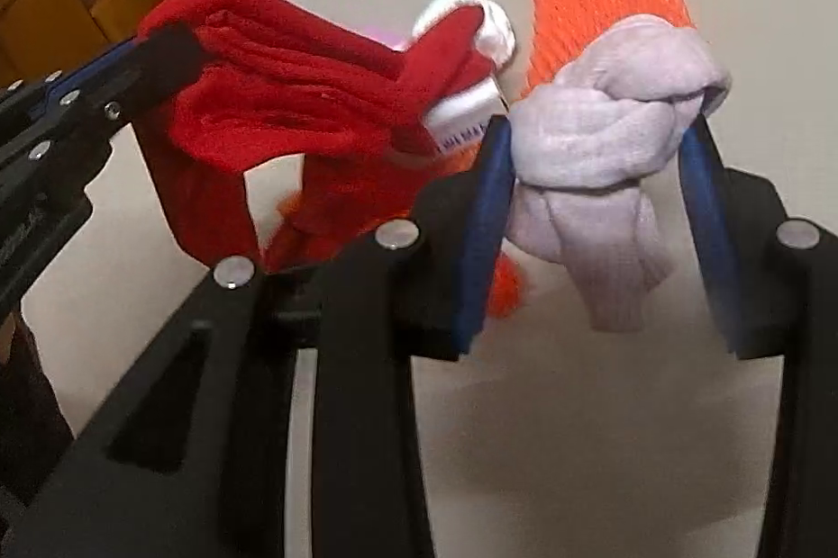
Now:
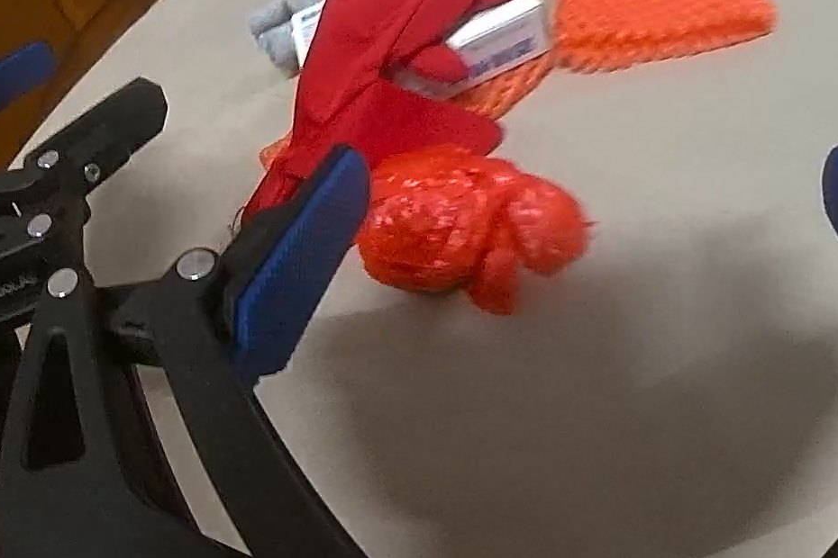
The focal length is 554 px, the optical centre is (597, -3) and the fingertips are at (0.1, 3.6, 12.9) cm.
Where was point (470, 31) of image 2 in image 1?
[440, 113]
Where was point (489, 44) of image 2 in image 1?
[457, 123]
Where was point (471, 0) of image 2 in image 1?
[438, 89]
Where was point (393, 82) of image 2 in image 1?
[379, 155]
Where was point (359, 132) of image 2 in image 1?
[353, 196]
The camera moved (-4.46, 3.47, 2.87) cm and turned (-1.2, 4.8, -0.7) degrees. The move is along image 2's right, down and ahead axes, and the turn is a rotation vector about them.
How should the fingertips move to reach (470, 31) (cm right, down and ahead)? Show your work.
In image 1: (440, 113)
Lens distortion: too large to triangulate
Depth ≈ 20.9 cm
Right of the camera = (x - centre x) · depth / focal length = (470 - 597) · 20.9 / 554 = -4.8 cm
Down from the camera = (y - centre y) · depth / focal length = (31 - (-3)) · 20.9 / 554 = 1.3 cm
From the fingertips = (right, down, depth) - fingertips = (-4.8, 1.3, 20.9) - (0.1, 3.6, 12.9) = (-4.9, -2.3, 8.0) cm
Would closing now pinch that exact spot? no
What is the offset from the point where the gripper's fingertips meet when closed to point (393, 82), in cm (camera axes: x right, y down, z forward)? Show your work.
In image 1: (379, 155)
Lens distortion: too large to triangulate
Depth ≈ 19.1 cm
Right of the camera ≈ -7.5 cm
Down from the camera ≈ 3.1 cm
From the fingertips = (right, down, depth) - fingertips = (-7.5, 3.1, 19.1) - (0.1, 3.6, 12.9) = (-7.6, -0.5, 6.2) cm
Would closing now pinch that exact spot? no
